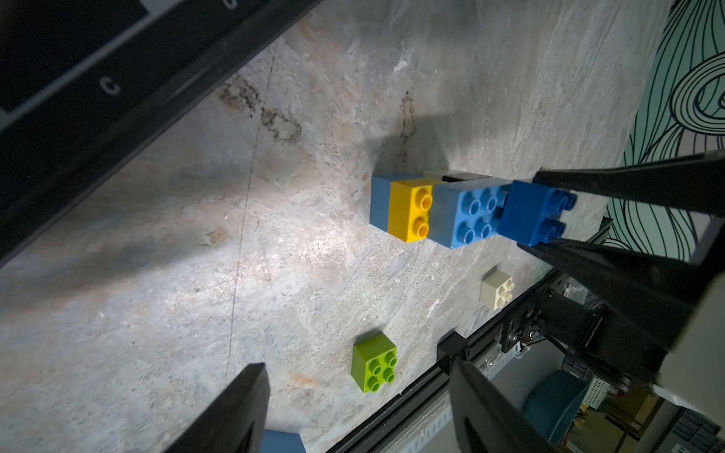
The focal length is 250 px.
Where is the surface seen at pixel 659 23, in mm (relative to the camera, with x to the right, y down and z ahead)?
(428, -276, 361)

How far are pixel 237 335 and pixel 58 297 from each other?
0.077 metres

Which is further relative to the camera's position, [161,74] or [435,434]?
[435,434]

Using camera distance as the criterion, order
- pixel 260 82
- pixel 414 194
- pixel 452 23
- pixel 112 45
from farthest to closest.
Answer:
pixel 452 23 → pixel 414 194 → pixel 260 82 → pixel 112 45

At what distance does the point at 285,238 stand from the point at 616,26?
0.435 m

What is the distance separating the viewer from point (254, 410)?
0.275 feet

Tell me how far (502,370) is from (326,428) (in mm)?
357

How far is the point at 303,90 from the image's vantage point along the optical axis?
130 mm

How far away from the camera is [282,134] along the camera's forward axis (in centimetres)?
13.1

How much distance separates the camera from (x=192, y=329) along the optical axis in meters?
0.135

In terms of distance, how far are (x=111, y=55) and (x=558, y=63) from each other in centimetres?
34.1

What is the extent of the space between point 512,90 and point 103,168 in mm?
277

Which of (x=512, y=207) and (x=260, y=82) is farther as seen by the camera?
(x=512, y=207)

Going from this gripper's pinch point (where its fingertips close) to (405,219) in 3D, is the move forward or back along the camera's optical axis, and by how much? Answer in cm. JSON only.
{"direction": "forward", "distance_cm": 5.3}

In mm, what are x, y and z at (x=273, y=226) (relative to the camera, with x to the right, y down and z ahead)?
(-47, -2, 142)

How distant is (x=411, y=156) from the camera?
0.183 meters

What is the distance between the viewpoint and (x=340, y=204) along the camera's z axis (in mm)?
162

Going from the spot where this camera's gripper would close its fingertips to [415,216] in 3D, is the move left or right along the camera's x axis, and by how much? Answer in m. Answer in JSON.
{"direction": "right", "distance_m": 0.033}

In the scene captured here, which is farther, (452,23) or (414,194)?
(452,23)

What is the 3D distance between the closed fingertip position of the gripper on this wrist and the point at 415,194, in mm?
90

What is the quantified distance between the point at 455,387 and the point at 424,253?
0.457 feet

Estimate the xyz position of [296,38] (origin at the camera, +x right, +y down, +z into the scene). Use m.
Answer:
(-0.029, -0.086, 0.121)

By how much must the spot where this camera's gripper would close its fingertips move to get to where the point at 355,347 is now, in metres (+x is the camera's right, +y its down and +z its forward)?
(-0.002, 0.039, 0.112)

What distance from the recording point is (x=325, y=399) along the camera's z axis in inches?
8.24

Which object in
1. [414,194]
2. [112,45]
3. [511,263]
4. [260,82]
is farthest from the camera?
[511,263]

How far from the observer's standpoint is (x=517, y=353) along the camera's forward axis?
0.441 meters

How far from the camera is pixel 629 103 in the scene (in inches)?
15.40
